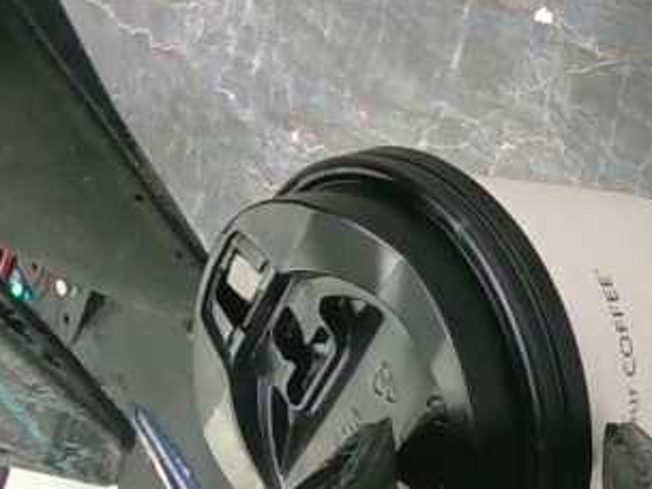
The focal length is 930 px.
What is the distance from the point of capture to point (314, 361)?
0.170m

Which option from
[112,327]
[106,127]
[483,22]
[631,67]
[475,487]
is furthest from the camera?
[112,327]

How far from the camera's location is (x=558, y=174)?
26.9cm

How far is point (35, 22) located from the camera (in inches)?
6.80

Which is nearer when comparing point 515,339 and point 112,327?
point 515,339

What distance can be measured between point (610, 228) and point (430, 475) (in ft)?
0.201

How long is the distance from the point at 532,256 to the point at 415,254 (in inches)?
0.76

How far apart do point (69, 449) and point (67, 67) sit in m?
0.066

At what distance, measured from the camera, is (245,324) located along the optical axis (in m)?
0.183

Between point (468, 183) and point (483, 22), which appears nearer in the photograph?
point (468, 183)

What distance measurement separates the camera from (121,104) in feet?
1.513

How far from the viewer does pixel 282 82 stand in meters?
0.367

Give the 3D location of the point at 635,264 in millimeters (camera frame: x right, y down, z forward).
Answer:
(58, 3, 168)

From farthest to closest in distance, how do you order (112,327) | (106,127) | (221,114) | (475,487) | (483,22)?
(112,327) > (221,114) > (483,22) > (106,127) > (475,487)

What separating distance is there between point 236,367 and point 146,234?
1.21 inches

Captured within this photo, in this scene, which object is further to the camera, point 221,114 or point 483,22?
point 221,114

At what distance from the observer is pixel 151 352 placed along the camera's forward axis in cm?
45.6

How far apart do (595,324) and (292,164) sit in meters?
0.227

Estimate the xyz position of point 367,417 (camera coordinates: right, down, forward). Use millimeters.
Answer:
(7, 30, 160)

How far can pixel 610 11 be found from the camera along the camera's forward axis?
252 mm

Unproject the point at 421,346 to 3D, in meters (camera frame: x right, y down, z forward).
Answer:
(0.015, 0.016, 0.146)

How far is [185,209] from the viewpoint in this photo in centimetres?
42.7

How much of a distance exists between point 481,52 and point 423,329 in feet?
0.540
